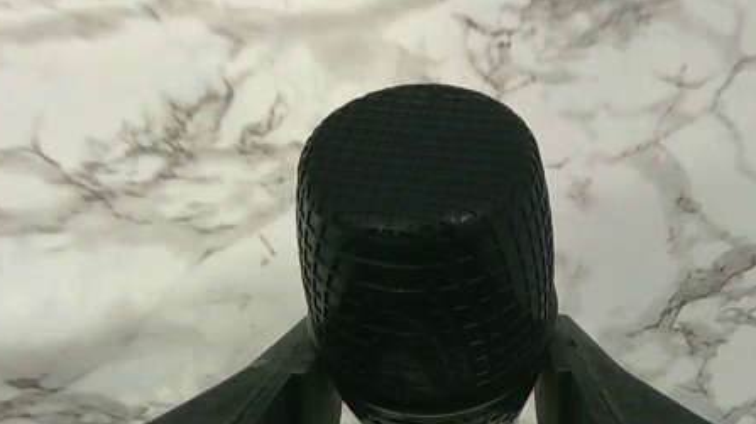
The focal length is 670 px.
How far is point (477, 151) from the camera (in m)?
0.095
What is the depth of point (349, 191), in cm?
9.2
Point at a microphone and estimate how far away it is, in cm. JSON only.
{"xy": [423, 200], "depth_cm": 8.9}
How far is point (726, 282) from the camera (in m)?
0.365
